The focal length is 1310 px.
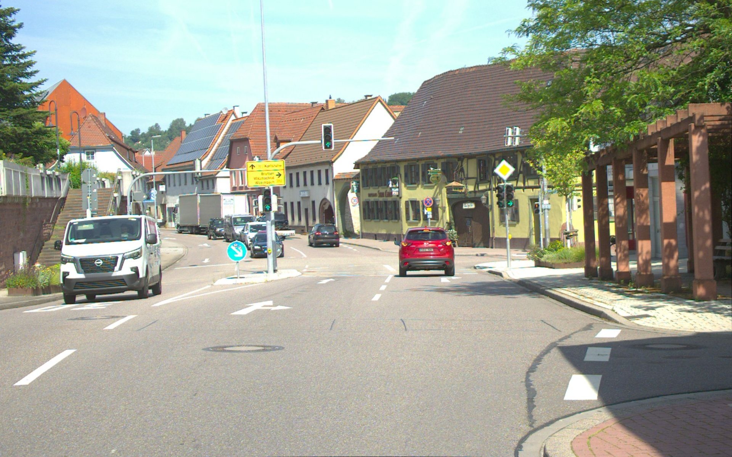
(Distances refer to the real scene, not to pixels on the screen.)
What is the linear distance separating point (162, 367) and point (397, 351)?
8.24 feet

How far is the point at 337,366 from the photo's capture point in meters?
12.3

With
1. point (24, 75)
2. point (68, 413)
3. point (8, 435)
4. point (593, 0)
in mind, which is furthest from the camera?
point (24, 75)

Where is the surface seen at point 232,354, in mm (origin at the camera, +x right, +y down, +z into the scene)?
(-1367, 1356, 13665)

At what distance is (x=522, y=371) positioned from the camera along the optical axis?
11857mm

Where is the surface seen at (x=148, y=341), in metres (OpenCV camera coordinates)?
(-2.51, 1.36, 15.23)

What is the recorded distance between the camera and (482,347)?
14136mm

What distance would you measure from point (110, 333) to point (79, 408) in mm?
6405

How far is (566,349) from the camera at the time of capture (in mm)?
13955

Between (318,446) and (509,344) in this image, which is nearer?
(318,446)

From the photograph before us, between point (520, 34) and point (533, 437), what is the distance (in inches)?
755

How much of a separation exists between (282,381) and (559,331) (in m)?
6.14

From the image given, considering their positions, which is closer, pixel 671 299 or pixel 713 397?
pixel 713 397

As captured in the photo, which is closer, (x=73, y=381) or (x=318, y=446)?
(x=318, y=446)

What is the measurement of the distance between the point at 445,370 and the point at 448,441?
3564mm

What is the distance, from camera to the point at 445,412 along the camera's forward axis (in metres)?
9.59

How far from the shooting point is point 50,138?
7184 centimetres

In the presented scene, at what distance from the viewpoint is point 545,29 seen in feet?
88.4

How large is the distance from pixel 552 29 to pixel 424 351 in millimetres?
14292

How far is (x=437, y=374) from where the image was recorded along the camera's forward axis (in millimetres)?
11578

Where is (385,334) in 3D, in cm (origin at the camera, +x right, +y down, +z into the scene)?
(26, 133, 1574)

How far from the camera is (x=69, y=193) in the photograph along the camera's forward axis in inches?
2478

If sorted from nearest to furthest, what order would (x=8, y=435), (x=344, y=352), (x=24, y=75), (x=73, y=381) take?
1. (x=8, y=435)
2. (x=73, y=381)
3. (x=344, y=352)
4. (x=24, y=75)
